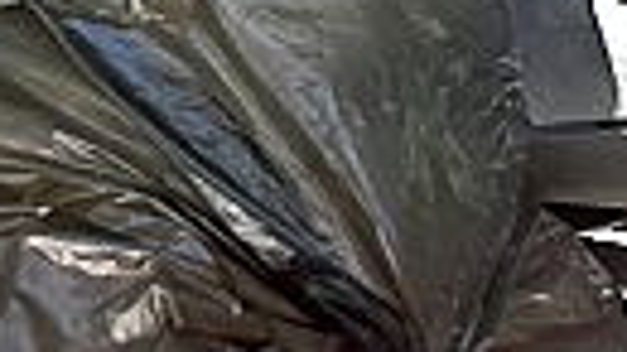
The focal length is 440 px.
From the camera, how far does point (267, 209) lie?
128 millimetres

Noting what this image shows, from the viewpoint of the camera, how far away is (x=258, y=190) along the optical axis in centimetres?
12.8

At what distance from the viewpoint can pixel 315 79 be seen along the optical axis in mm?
126

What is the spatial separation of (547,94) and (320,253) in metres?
0.486

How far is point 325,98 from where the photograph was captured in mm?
125

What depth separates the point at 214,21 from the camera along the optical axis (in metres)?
0.128

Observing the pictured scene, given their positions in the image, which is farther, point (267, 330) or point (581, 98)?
point (581, 98)

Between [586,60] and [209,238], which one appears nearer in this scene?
[209,238]

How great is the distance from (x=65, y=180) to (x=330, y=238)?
0.090 metres

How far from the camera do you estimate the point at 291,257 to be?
12.5 centimetres

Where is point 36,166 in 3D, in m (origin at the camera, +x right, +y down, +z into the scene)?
(-0.090, -0.003, 0.140)

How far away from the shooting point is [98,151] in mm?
151

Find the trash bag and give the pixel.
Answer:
[383,89]

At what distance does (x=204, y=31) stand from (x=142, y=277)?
7.6 centimetres

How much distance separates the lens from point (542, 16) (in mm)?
526

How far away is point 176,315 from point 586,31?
1.978 feet

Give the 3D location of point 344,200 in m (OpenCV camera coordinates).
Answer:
(0.009, 0.007, 0.123)
